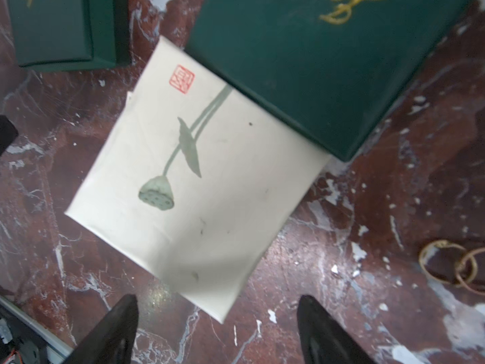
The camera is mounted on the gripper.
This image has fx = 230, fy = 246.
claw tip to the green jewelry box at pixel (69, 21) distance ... 16.9cm.
